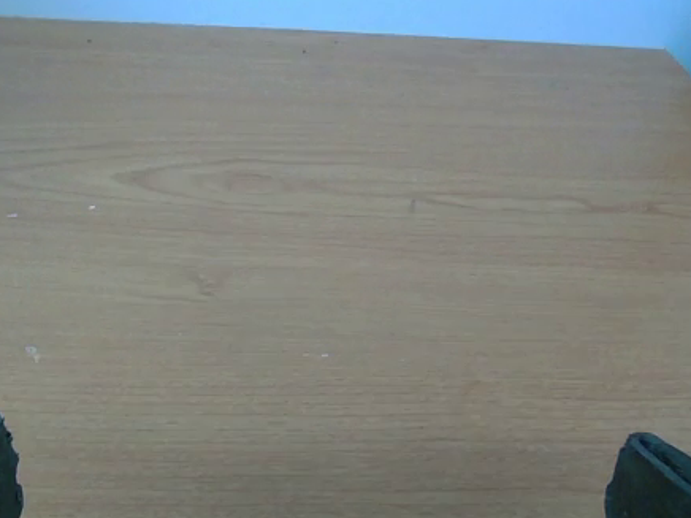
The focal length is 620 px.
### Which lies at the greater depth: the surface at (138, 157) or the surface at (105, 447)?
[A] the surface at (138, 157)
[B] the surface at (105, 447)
[A]

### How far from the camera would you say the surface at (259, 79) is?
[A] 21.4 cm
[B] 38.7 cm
[B]

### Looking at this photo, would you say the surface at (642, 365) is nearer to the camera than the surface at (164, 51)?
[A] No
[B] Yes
[B]

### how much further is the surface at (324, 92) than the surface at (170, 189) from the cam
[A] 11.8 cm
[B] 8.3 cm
[B]

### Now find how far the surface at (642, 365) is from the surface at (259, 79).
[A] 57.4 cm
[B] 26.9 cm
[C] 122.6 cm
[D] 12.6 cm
[B]

